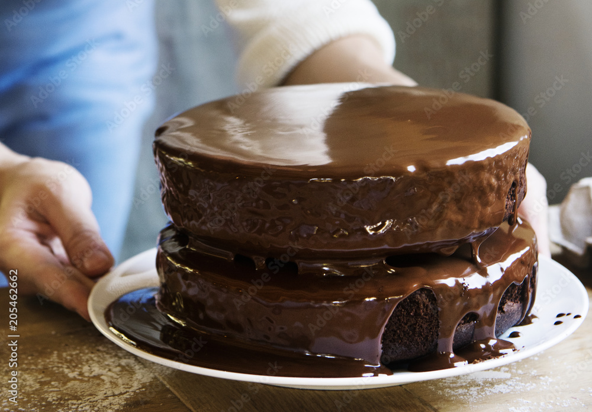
**Question:** Which is the far one, the plate rim or the point at [105, 349]?
**Answer:** The point at [105, 349].

**Question:** Which is the far one, the point at [28, 188] or the top cake layer at [343, 169]?
**Answer:** The point at [28, 188].

**Question:** Which is the far one, the chocolate layer cake at [349, 223] or the point at [55, 202]?
**Answer:** The point at [55, 202].

**Question:** How far is the point at [433, 245] from where the picture was taken?
**Answer:** 48.5 centimeters.

**Question:** How far is the chocolate layer cake at [349, 223] from the plate rim at [308, 383]?
**Answer:** 8.5 centimeters.

**Question:** Distance, the point at [28, 188] to the top cake layer at [343, 169]?
**Answer:** 33.5 centimeters.

